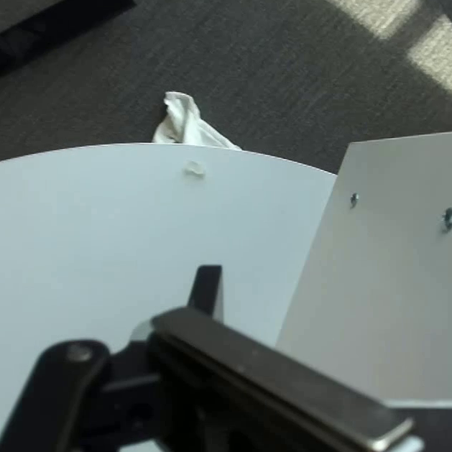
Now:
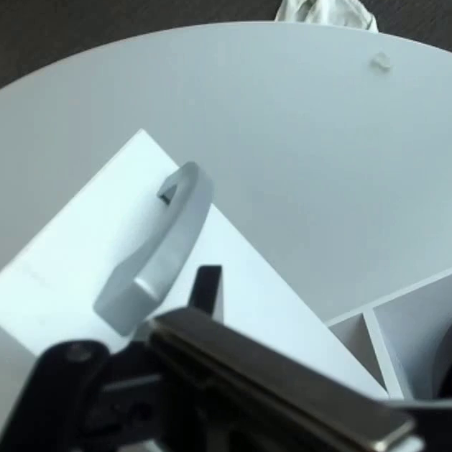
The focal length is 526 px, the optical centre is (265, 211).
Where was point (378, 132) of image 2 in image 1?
[206, 234]
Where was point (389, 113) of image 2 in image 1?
[212, 215]
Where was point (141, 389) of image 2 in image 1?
on the gripper
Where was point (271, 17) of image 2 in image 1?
hidden
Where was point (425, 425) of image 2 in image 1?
on the gripper
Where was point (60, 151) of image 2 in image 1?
out of view
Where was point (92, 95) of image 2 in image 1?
out of view
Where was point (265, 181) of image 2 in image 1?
[102, 302]
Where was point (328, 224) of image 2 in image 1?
hidden
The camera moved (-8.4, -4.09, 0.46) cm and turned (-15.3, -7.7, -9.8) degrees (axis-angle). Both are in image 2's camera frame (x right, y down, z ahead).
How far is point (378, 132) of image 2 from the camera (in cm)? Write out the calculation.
Same point in image 1: (206, 234)
Lens distortion: small
Without the rotation = (206, 234) rotated by (15.3, 7.7, 9.8) degrees = (286, 88)
Shift in x = 286 − 378 = -92 px
Pixels from centre = 286 − 265 = 21 px
Depth = (focal length × move right − pixels from centre × move ahead) ÷ shift = (526 × (-8.4) − 21 × 0.46) ÷ (-92) = (-4418.4 − 9.66) ÷ (-92) = -4428.06 ÷ (-92) = 48.1 cm
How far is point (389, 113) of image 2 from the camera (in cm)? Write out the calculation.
Same point in image 1: (212, 215)
Lens distortion: small
Without the rotation = (212, 215) rotated by (15.3, 7.7, 9.8) degrees = (295, 69)
Shift in x = 295 − 389 = -94 px
Pixels from centre = 295 − 265 = 30 px
Depth = (focal length × move right − pixels from centre × move ahead) ÷ shift = (526 × (-8.4) − 30 × 0.46) ÷ (-94) = (-4418.4 − 13.8) ÷ (-94) = -4432.2 ÷ (-94) = 47.2 cm
